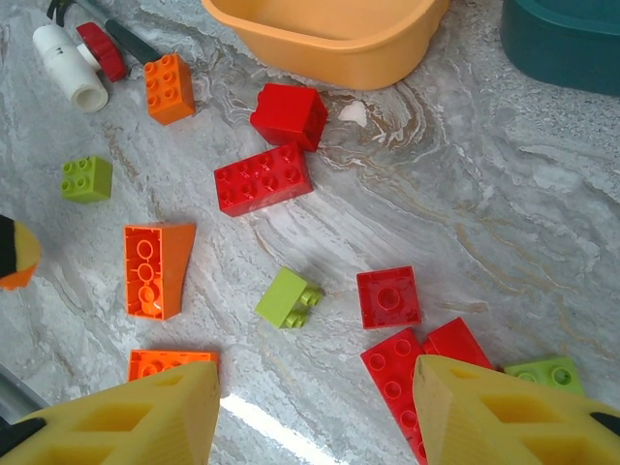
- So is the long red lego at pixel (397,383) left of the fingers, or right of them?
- right
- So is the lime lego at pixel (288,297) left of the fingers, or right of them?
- left
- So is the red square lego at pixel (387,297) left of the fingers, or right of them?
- right
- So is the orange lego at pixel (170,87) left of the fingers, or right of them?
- left
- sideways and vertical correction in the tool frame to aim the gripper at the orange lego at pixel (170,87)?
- 11.1 centimeters left and 4.9 centimeters up
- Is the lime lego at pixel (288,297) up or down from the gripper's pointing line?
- down
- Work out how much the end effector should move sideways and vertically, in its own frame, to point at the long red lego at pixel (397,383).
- 4.5 centimeters right and 8.7 centimeters down
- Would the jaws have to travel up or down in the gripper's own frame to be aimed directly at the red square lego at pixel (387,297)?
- down
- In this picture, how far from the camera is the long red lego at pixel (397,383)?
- 20.1 centimeters
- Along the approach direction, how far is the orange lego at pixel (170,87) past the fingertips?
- 24.6 centimeters
